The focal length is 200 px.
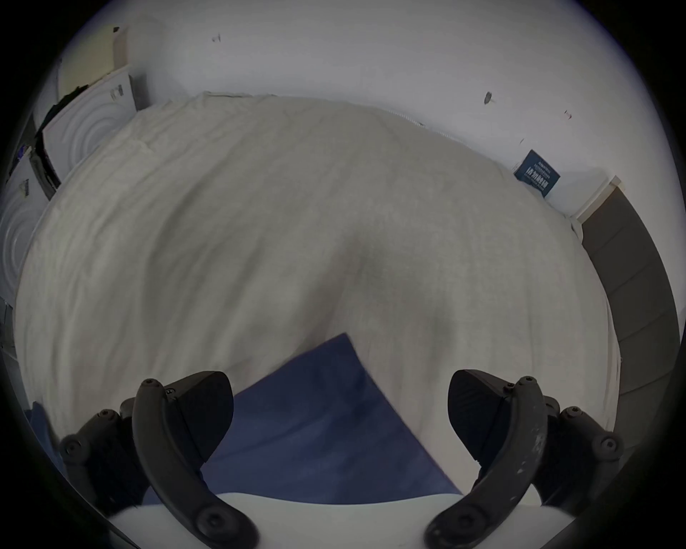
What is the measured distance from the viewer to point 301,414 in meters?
0.102

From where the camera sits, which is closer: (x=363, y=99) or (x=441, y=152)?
(x=441, y=152)

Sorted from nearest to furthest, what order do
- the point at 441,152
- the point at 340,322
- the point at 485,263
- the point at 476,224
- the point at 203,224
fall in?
the point at 340,322 → the point at 203,224 → the point at 485,263 → the point at 476,224 → the point at 441,152

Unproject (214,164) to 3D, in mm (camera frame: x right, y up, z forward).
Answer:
(-174, 150, 212)

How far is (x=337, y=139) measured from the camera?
11.12 inches

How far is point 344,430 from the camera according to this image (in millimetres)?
102

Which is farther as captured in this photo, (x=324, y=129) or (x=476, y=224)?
(x=324, y=129)

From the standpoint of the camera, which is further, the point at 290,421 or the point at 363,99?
the point at 363,99

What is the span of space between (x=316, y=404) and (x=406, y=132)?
50.8cm

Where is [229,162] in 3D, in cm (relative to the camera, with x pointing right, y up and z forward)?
(-15.2, 15.0, 21.6)

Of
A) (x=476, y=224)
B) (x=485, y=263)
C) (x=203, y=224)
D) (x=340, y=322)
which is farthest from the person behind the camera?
(x=476, y=224)

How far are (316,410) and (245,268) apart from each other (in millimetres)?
115

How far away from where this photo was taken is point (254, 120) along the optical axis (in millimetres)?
301

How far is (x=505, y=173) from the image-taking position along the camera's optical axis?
415 millimetres

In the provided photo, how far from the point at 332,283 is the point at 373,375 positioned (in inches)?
2.89

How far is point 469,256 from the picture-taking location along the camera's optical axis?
19.8 cm

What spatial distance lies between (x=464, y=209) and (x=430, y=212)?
2.83 inches

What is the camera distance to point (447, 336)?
0.148 metres

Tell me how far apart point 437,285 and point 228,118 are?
496 millimetres

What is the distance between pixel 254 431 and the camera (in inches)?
3.55

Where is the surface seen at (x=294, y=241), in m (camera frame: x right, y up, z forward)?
(-0.041, 0.028, 0.168)

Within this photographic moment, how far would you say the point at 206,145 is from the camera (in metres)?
0.238

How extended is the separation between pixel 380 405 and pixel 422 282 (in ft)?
0.351
